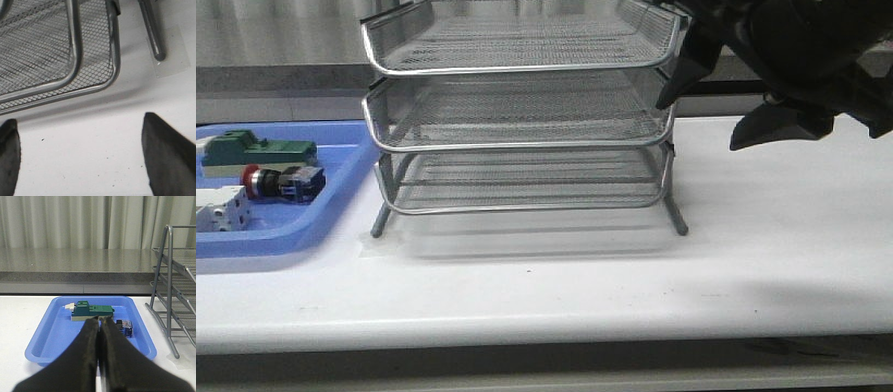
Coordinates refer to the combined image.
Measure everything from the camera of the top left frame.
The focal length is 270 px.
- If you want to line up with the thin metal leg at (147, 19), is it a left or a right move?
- Right, that's it.
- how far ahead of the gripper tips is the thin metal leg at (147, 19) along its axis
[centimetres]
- Approx. 15.1 cm.
